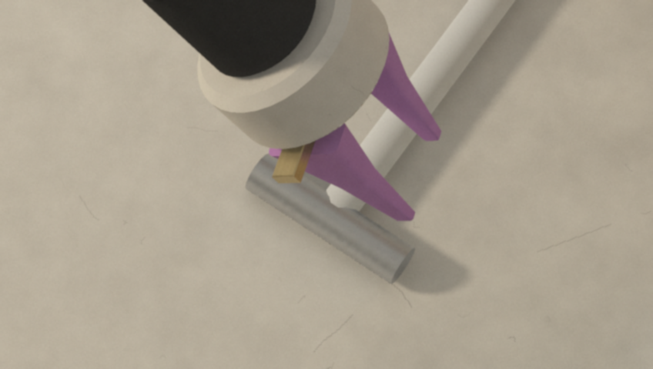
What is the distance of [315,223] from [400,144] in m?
0.07

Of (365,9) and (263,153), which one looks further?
(263,153)

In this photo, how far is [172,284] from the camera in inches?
47.06

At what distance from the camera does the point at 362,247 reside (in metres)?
1.18

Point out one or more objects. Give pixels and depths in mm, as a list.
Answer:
- hammer (383,151): 1202 mm

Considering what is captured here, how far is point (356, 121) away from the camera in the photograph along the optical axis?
4.057 feet

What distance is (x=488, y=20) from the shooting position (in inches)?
48.75

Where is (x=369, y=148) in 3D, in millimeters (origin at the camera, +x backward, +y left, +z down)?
(-1202, -27, -22)

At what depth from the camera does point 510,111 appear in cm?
124.0

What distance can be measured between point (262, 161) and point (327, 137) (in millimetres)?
420

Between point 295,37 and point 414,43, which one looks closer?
point 295,37

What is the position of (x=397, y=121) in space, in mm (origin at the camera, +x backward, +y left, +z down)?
(-1209, -45, -40)

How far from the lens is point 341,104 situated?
75.7 centimetres

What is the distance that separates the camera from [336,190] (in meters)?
1.19

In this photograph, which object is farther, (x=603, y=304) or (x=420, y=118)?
(x=603, y=304)

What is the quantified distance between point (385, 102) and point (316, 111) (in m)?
0.09

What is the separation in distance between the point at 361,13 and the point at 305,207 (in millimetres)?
438

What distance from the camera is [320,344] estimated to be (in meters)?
1.18
